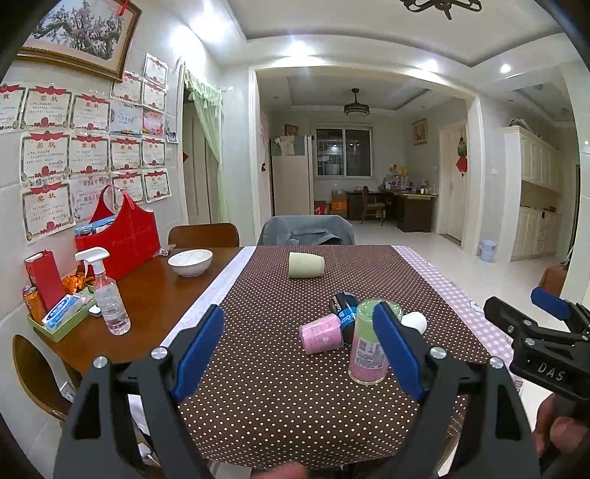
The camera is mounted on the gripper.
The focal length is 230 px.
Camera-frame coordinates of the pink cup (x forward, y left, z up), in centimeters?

(36.2, -4.0, -14.9)

